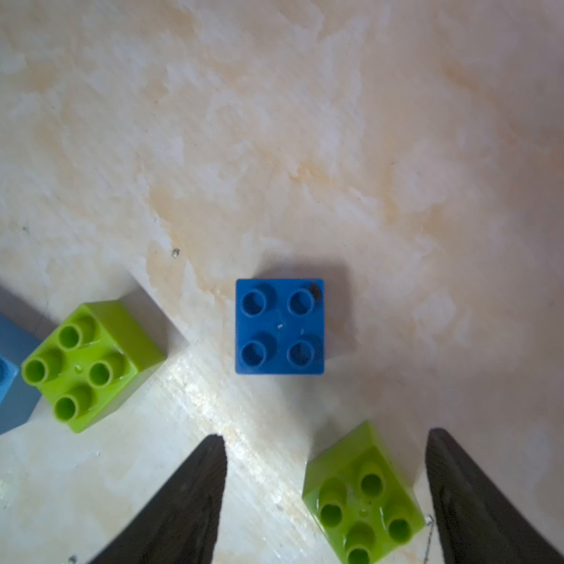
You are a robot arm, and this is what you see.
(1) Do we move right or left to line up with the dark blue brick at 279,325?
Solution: The lateral correction needed for the dark blue brick at 279,325 is to the left.
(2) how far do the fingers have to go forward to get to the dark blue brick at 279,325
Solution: The along-axis distance from the fingertips to the dark blue brick at 279,325 works out to 2.9 centimetres.
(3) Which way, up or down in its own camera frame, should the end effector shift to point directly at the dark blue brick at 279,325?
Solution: In the wrist camera image, pointing straight at the dark blue brick at 279,325 requires the gripper to move up.
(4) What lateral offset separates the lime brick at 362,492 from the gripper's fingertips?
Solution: Measured left/right from the fingertips, the lime brick at 362,492 sits 1.1 centimetres to the right.
